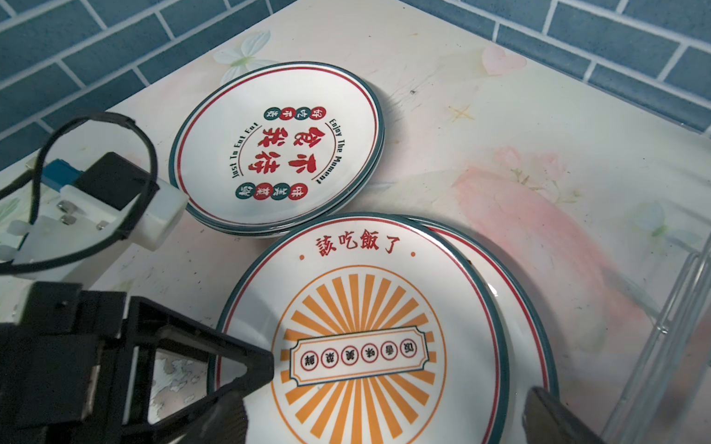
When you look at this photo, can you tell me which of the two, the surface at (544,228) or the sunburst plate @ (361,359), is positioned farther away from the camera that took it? The surface at (544,228) sits farther back.
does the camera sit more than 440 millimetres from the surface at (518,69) no
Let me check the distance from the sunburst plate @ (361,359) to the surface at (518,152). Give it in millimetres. Best guess: 226 millimetres.
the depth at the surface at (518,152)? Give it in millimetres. Its depth is about 287 millimetres.
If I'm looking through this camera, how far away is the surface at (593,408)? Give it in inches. The depth is 7.1 inches.
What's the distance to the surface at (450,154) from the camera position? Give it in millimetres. It's roughly 298 millimetres from the lens.
